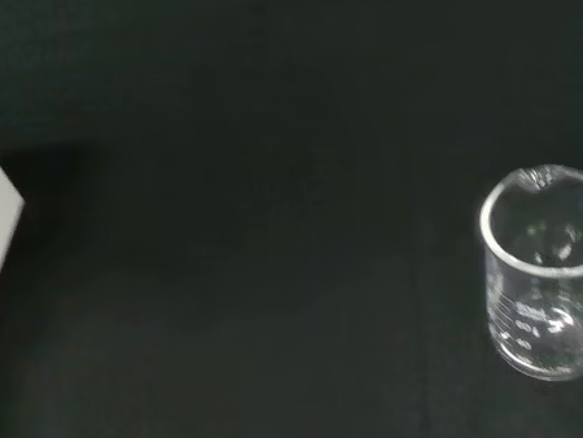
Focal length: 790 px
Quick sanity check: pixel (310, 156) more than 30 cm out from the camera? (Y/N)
Y.
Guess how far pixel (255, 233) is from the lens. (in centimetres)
42.8 cm.
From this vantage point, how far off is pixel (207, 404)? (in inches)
14.3 in.
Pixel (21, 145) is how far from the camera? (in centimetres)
52.2 cm.
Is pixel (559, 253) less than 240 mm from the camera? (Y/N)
N.
